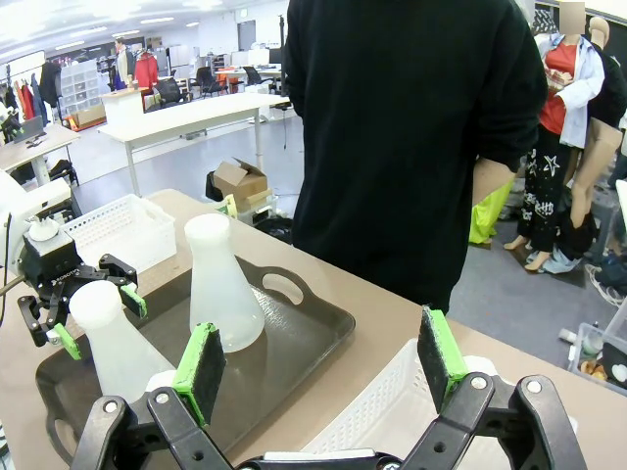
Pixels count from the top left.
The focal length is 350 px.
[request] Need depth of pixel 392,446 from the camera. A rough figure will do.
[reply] 33 cm
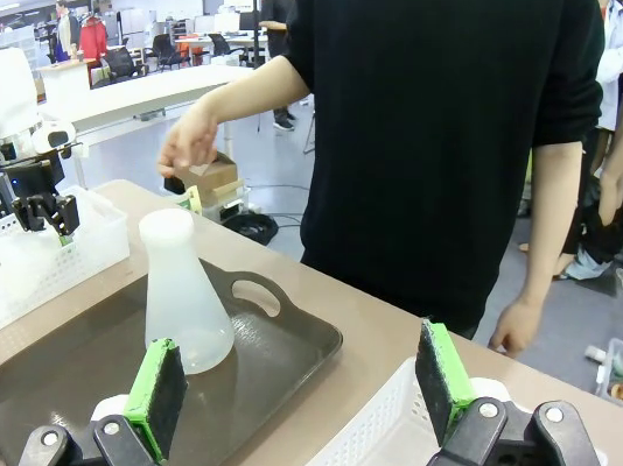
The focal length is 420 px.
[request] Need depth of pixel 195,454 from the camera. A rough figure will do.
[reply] 35 cm
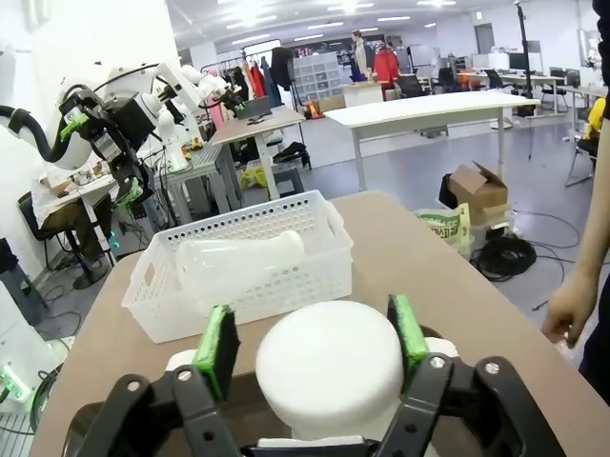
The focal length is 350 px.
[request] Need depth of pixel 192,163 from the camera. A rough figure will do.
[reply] 208 cm
